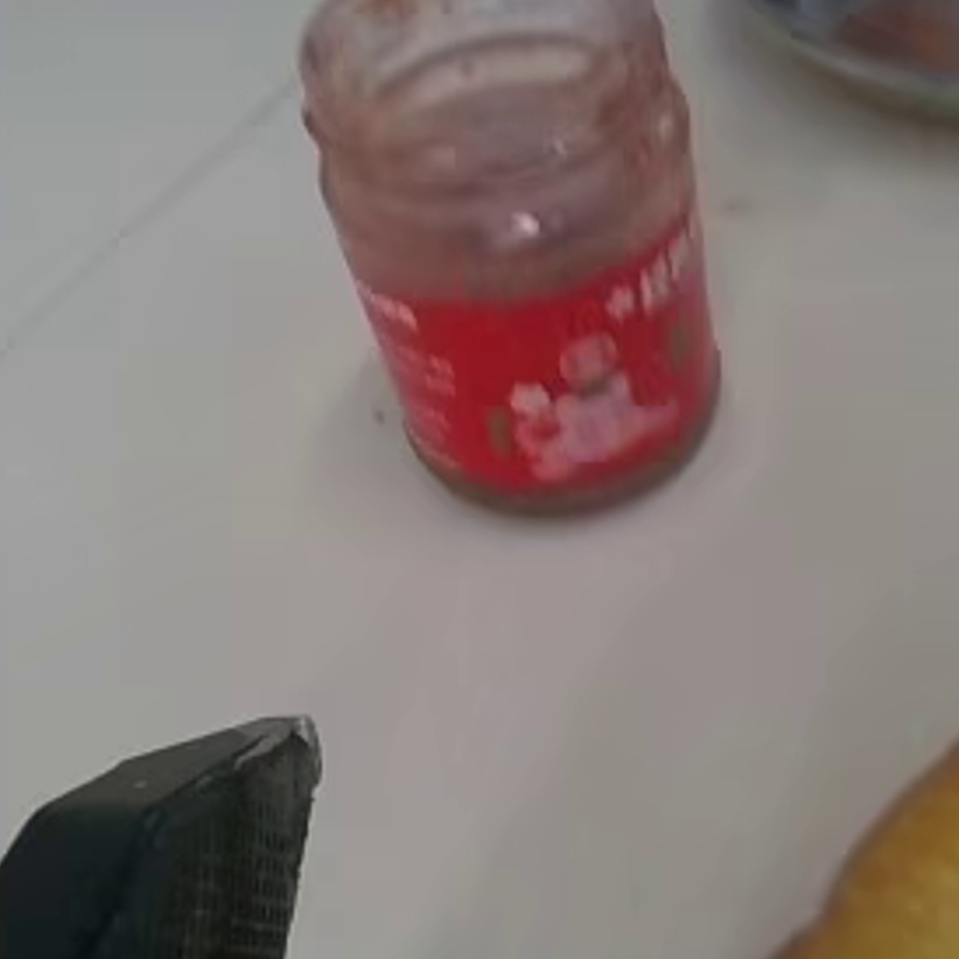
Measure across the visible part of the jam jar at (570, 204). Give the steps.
Real size ≈ 5.2 cm
Edge pixels: (352, 273), (689, 168)
Size in the image = √((689 - 352)² + (273 - 168)²) = 353 px
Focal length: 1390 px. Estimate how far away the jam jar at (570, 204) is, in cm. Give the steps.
Depth = focal length · real size / size in the image = 1390 · 5.2 / 353 = 20.5 cm
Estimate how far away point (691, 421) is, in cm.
23.9
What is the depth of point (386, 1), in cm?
20.2
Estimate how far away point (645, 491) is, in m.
0.243
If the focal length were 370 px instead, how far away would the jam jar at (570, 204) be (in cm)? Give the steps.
Depth = focal length · real size / size in the image = 370 · 5.2 / 353 = 5.5 cm
